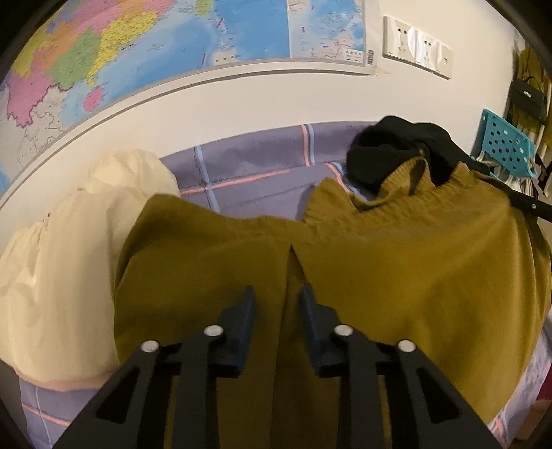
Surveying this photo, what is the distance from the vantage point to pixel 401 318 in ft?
0.35

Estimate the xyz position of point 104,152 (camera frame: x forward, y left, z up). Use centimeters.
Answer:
(21.5, 24.9, 12.0)

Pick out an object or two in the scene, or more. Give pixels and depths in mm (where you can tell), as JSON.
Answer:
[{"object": "purple checked bed sheet", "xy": [262, 172]}, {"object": "olive-mustard garment", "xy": [397, 269], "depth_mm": 126}, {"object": "cream garment", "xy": [69, 255]}]

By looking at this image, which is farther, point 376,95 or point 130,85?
point 376,95

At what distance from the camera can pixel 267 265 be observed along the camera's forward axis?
13.2cm

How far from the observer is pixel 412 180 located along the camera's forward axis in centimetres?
22.3

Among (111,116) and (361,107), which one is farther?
(361,107)

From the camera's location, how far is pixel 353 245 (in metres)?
0.14

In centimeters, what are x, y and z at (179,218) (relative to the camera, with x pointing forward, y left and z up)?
(14.6, 7.2, 1.3)

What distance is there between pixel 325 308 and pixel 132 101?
1.040 feet

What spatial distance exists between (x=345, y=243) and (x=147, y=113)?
0.962ft

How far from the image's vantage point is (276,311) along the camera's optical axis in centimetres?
11.3

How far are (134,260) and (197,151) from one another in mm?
211

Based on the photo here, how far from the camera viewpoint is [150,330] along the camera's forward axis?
9.9cm

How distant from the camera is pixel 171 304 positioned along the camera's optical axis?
0.11 metres

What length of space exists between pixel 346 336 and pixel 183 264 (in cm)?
10.7

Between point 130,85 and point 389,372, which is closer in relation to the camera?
point 389,372

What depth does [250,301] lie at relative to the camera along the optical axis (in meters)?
0.10
